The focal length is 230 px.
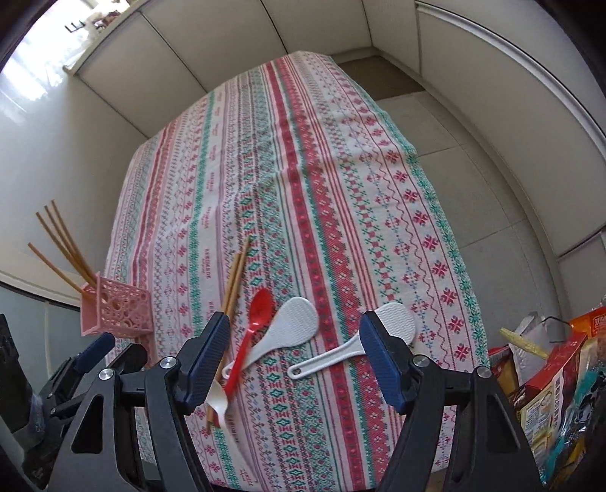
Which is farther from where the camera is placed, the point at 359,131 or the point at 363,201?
the point at 359,131

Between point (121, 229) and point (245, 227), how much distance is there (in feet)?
1.17

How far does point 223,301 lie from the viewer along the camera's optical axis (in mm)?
271

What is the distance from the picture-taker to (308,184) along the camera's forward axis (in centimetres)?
27.8

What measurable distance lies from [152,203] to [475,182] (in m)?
0.82

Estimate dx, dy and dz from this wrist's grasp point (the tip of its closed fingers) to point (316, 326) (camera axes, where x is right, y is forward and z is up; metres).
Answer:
(0.020, 0.096, -0.034)

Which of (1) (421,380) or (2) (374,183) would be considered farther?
(2) (374,183)

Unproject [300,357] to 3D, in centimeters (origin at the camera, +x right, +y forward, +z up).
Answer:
(0.5, 22.3, -10.5)

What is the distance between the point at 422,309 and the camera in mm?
197

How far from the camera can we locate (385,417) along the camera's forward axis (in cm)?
17.6

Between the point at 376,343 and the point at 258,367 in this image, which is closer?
the point at 376,343

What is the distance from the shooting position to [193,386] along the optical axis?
0.216 feet

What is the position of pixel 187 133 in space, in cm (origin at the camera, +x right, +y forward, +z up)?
(-24.9, 43.8, 28.1)

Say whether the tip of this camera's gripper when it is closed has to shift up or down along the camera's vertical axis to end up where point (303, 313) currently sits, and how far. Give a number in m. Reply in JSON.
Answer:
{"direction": "down", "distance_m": 0.023}

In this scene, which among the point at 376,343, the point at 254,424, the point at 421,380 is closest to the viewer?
the point at 421,380

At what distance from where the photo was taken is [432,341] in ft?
0.61

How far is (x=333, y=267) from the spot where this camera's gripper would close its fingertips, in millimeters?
120

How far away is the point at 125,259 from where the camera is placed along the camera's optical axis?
367mm

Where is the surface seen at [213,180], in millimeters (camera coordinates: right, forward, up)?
(-134, 350, 123)

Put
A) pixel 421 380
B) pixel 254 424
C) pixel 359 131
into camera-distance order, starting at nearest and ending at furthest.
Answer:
pixel 421 380
pixel 254 424
pixel 359 131

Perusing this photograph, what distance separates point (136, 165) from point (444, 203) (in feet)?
2.77

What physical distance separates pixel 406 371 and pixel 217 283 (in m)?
0.25

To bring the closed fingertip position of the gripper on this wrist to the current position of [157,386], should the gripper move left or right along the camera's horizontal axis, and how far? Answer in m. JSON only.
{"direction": "left", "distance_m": 0.048}

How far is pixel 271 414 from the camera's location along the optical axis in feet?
0.69

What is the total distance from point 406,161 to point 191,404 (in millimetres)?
299

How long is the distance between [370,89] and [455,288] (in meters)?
0.90

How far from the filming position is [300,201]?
0.903ft
